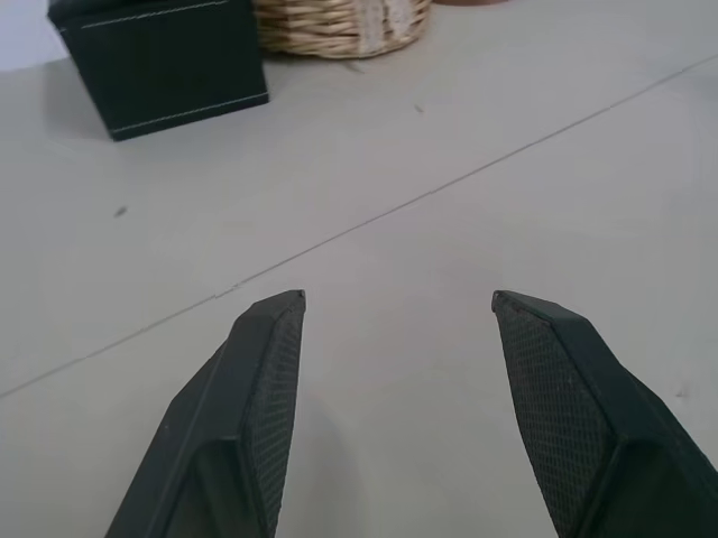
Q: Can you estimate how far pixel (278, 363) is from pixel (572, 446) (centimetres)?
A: approx. 4.9 cm
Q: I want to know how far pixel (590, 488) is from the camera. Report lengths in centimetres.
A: approx. 6.3 cm
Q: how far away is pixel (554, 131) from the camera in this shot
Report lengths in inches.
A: approx. 11.5 in
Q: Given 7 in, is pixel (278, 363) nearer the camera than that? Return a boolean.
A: true
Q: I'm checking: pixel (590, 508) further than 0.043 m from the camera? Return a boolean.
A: true
